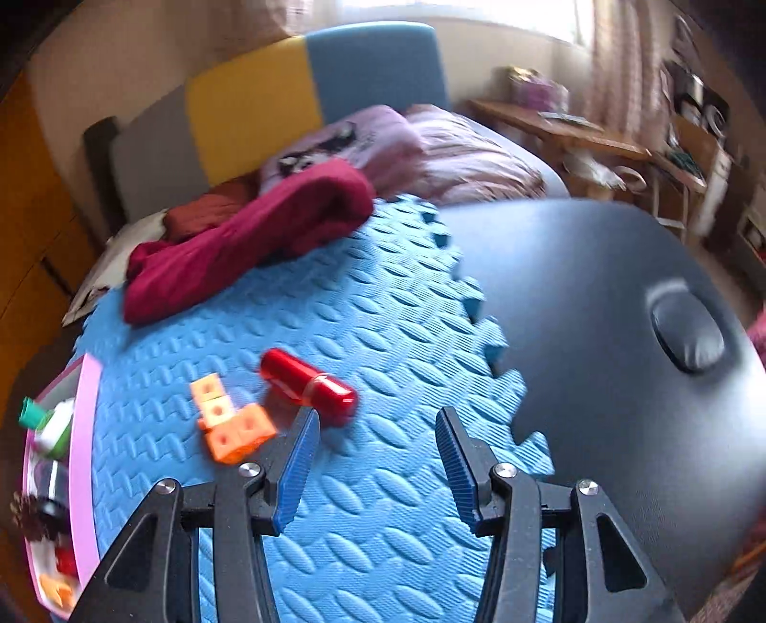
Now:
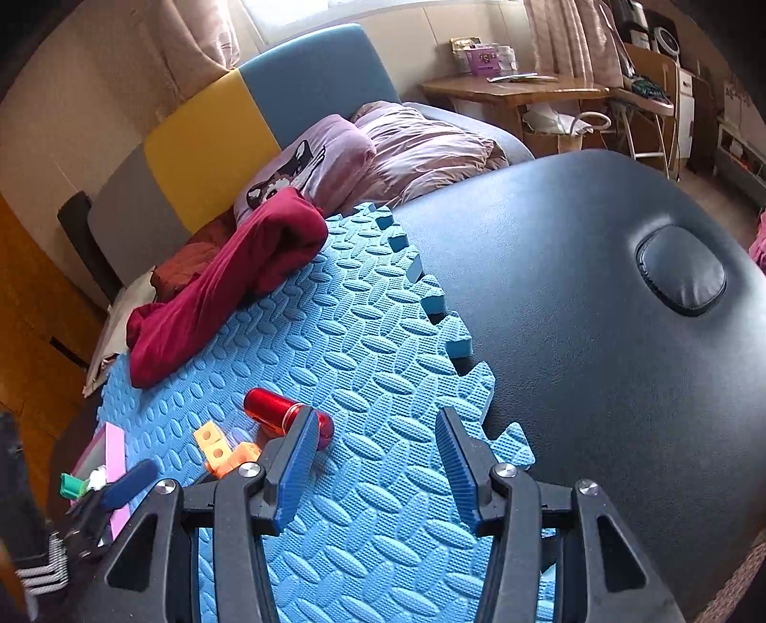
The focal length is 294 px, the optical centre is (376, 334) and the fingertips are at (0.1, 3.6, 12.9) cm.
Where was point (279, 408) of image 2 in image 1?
[301, 375]
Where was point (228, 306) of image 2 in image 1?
[251, 260]
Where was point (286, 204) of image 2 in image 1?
[342, 171]
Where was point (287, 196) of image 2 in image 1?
[343, 165]
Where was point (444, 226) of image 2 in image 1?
[486, 238]
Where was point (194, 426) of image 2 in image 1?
[188, 377]
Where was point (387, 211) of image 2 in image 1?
[432, 208]
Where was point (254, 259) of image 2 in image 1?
[294, 218]
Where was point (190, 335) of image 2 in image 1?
[202, 280]
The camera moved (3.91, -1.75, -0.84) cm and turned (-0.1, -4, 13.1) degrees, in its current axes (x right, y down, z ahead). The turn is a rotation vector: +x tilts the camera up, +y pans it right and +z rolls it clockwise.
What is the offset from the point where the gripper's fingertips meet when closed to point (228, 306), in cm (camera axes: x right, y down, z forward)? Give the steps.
Match in image 1: (251, 260)
Lens distortion: too large to triangulate
Estimated depth ≈ 27.6 cm
Right of the camera ≈ -15.3 cm
Down from the camera ≈ -2.8 cm
From the fingertips = (right, down, depth) - fingertips = (-15.3, -2.8, 27.6) - (0.1, 3.6, 12.9) = (-15.4, -6.4, 14.7) cm
Between the fingers? no
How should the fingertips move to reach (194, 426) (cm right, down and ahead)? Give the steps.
Match in image 1: (188, 377)
Lens distortion: too large to triangulate
Estimated depth ≈ 23.0 cm
Right of the camera ≈ -17.3 cm
Down from the camera ≈ 8.8 cm
From the fingertips = (right, down, depth) - fingertips = (-17.3, 8.8, 23.0) - (0.1, 3.6, 12.9) = (-17.4, 5.2, 10.1) cm
Between the fingers? no
